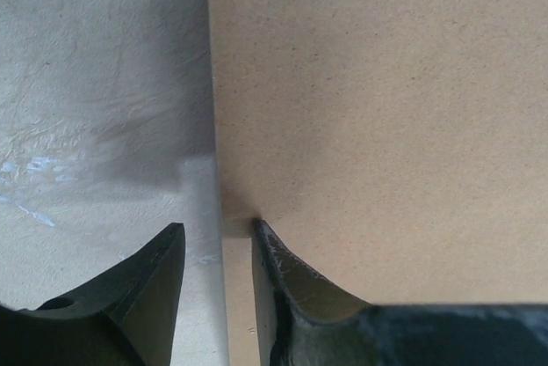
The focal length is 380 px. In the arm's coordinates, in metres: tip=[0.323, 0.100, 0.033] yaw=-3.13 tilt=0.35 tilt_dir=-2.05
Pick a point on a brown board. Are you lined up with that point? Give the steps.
Brown board: pixel (409, 62)
Going straight down, the gripper lands at: (216, 219)
Error right in the picture ≈ 0.062 m
Error up in the picture ≈ 0.064 m
Picture right, in the arm's axes = (cos(yaw), sin(yaw)) = (cos(-3.13), sin(-3.13)) = (-1.000, -0.012)
Picture up, in the arm's axes = (-sin(yaw), cos(yaw)) = (0.012, -1.000)
Move = error right × picture right + error up × picture up = 0.062 × (-1.000, -0.012) + 0.064 × (0.012, -1.000) = (-0.061, -0.065) m
Target = tip + move = (0.323, 0.100) + (-0.061, -0.065) = (0.262, 0.035) m
Distance to move = √((-0.061)² + (-0.065)²) = 0.089 m
Lined up (within 0.02 m)? 0.089 ≥ 0.02, so no
